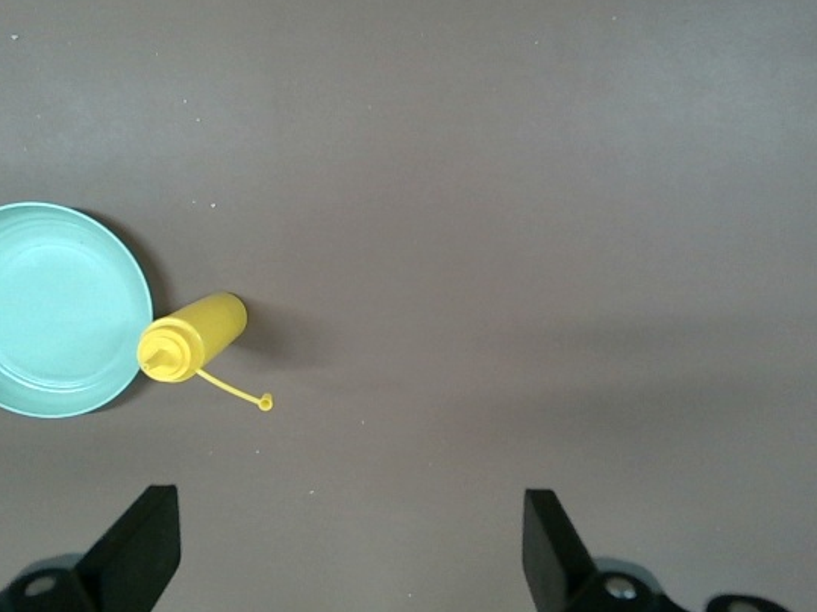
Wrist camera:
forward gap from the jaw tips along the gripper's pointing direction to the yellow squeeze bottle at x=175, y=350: 24.1 centimetres
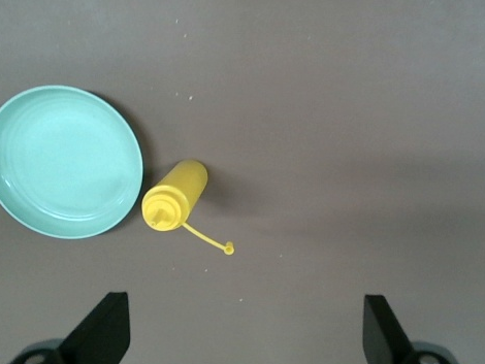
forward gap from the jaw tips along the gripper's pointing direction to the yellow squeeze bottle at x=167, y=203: 22.0 centimetres
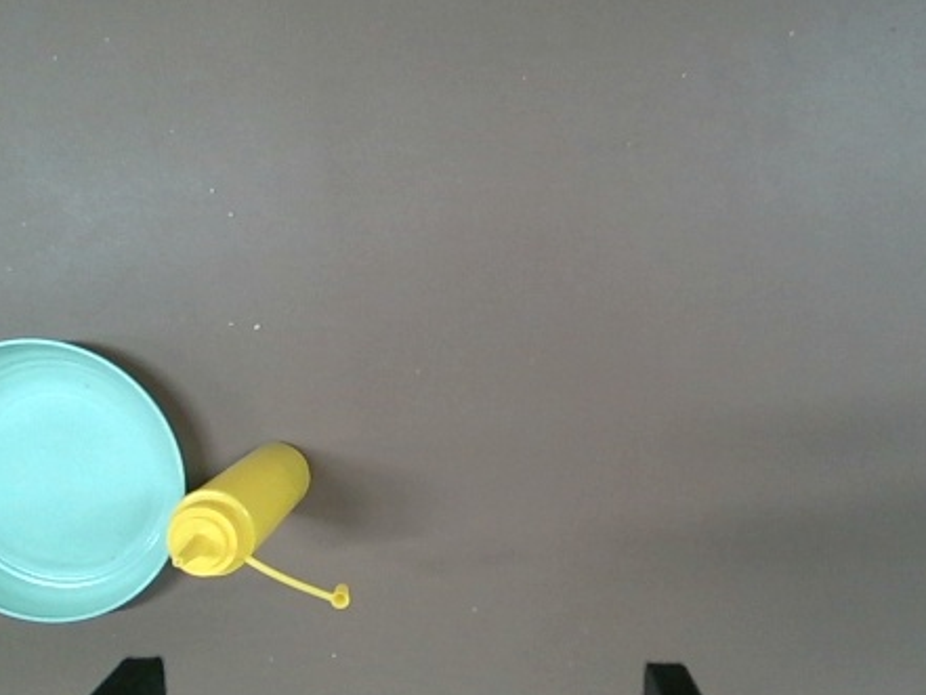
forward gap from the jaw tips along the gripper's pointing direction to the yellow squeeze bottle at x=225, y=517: 25.4 centimetres
